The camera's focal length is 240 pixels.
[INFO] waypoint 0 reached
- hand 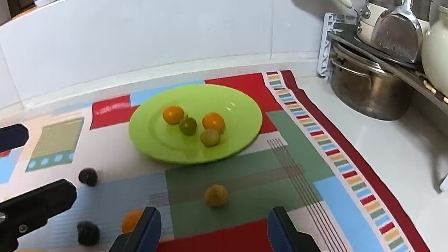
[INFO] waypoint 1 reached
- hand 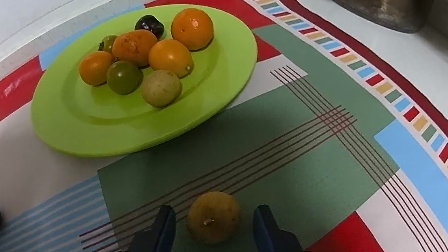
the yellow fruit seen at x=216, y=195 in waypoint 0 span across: 2.8 centimeters
